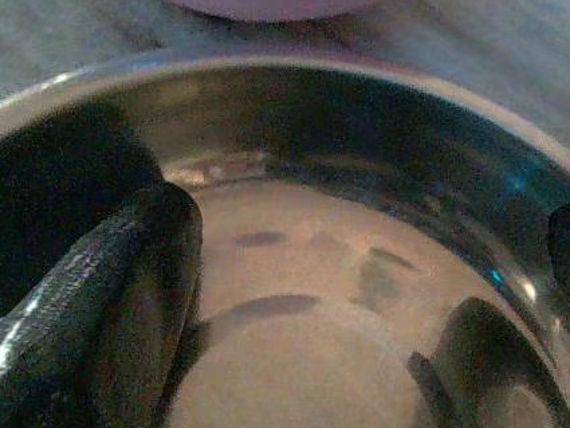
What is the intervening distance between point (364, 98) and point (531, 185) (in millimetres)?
41

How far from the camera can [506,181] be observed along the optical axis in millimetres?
114

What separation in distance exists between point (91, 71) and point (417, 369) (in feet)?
0.297

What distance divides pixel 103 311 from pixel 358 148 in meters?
0.072

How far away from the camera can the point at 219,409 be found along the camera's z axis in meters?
0.100

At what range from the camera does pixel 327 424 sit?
10.1cm

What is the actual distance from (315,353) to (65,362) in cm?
5.7

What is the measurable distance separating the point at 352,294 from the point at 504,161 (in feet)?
0.144

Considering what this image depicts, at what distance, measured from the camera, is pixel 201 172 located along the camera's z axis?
11.6 centimetres

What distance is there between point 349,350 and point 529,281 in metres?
0.040

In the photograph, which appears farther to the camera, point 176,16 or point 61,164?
point 176,16

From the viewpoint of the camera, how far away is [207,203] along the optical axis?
11.6cm

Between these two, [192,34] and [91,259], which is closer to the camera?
[91,259]

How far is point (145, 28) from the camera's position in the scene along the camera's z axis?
5.40 inches

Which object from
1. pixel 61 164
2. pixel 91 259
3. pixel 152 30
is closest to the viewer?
pixel 91 259

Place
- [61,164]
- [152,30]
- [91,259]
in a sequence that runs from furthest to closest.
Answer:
[152,30]
[61,164]
[91,259]

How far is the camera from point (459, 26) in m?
0.162

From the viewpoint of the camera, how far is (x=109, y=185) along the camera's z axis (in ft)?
0.337

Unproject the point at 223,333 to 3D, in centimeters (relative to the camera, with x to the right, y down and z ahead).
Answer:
(-1.2, 2.3, 10.8)

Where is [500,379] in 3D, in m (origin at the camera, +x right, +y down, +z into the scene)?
(0.042, 0.032, 0.104)

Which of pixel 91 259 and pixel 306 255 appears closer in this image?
pixel 91 259

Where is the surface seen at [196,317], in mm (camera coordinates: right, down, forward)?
(-17, 20, 109)

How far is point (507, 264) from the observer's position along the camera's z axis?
0.113 m
